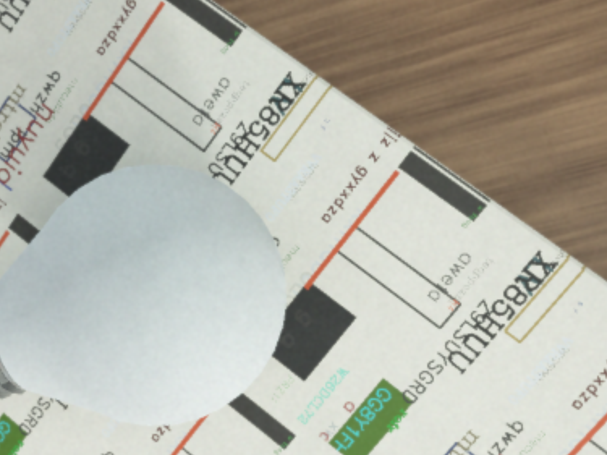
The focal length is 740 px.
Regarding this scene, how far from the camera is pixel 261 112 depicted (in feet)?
0.59

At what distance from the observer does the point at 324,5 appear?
0.668 feet

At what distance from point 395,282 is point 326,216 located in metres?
0.02

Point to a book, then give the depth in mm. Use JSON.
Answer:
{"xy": [390, 374], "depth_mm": 179}

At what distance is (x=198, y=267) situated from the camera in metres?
0.13

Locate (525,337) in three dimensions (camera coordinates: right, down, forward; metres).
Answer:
(0.049, 0.025, 0.178)

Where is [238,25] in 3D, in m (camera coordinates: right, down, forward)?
(-0.016, -0.048, 0.181)

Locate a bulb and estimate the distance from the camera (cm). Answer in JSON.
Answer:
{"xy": [110, 308], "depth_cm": 12.7}

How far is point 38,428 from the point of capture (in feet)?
0.60

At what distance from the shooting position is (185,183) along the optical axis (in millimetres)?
142

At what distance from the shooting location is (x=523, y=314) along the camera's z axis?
17.8 cm

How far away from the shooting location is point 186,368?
0.13m

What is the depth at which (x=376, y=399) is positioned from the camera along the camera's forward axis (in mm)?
179
